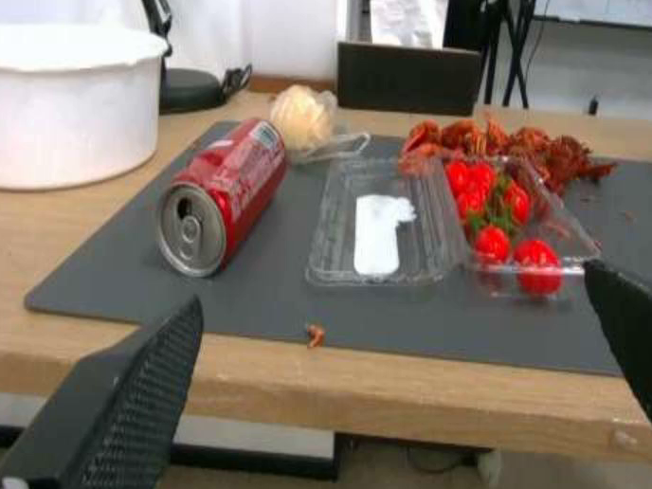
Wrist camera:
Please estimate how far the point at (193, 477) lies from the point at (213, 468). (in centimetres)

It comes to 5.1 cm.

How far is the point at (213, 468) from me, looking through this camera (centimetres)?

Its depth is about 120.8 cm.

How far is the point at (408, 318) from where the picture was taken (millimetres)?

Around 313 mm.

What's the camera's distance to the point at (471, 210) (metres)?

Estimated at 0.399 m.

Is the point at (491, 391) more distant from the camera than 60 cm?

no

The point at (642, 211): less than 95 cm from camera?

yes

